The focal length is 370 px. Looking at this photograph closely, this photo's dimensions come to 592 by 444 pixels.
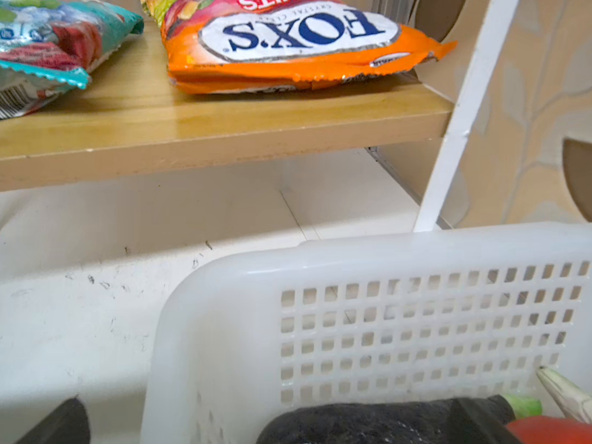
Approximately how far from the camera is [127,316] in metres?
0.261

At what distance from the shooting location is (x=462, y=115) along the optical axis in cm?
15.4

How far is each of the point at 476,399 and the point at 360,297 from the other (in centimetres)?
9.0

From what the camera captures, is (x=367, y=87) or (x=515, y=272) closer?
(x=367, y=87)

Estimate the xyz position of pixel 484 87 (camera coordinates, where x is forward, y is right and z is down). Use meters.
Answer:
(0.149, 0.074, -0.050)

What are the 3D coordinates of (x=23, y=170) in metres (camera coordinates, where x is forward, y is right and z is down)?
(0.109, -0.086, -0.015)

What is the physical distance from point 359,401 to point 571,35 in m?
0.311

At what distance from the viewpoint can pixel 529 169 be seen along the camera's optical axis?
0.353 metres

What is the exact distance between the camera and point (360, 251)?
0.174 m

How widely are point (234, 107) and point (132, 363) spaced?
0.177 m

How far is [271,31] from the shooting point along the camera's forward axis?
159 millimetres

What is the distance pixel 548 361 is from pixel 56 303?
32.8 cm

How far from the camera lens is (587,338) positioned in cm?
21.8

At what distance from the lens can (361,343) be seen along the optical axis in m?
0.192

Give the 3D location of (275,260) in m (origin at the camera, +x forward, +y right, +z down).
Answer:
(0.164, -0.009, 0.016)

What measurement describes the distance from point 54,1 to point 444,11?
41.3 cm

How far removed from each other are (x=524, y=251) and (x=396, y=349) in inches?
3.05

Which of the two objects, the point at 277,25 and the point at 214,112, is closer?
the point at 214,112

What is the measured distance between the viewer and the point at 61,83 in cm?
11.1

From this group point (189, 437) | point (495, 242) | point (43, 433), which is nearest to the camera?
point (43, 433)

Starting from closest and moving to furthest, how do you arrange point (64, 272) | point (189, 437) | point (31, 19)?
point (189, 437), point (31, 19), point (64, 272)

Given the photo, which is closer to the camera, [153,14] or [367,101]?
[367,101]

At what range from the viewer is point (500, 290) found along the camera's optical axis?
0.194 metres
